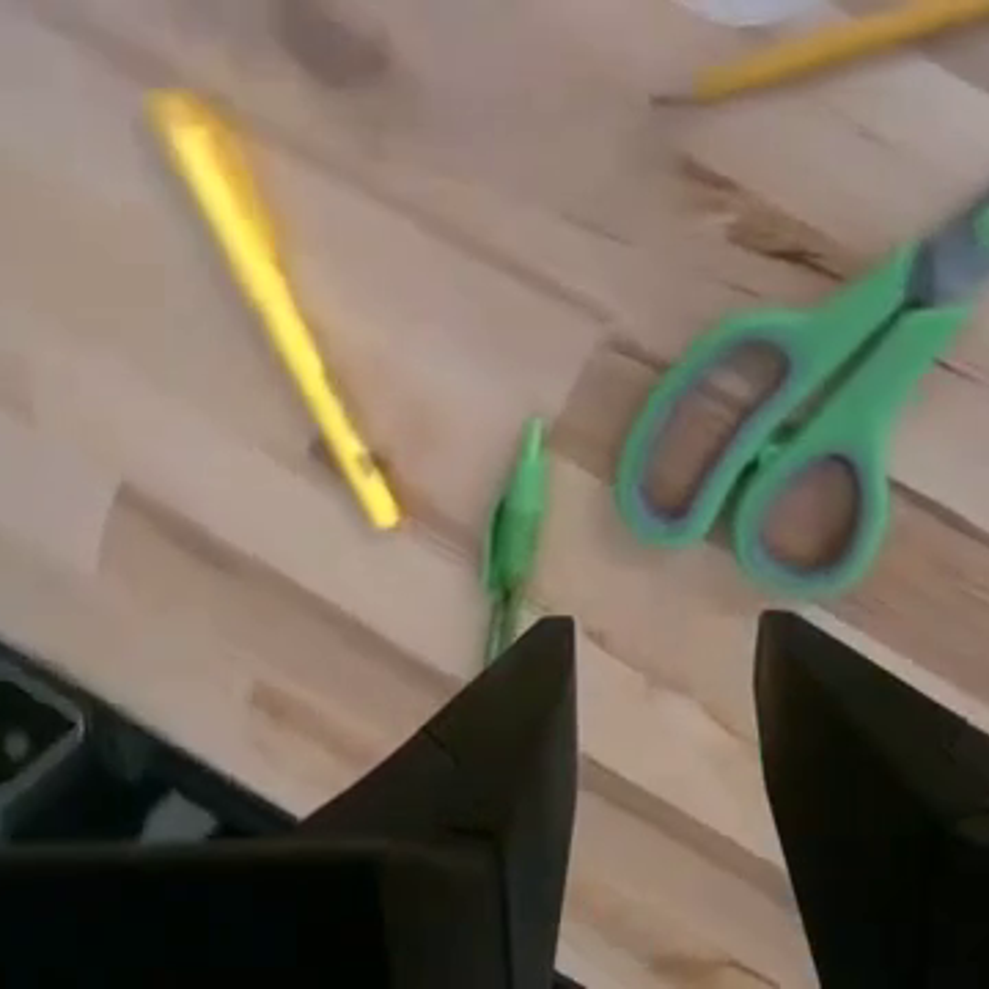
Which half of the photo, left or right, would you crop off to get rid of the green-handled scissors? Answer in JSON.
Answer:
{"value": "right"}
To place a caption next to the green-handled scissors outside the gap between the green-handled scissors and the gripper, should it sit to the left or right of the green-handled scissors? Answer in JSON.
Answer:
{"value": "right"}
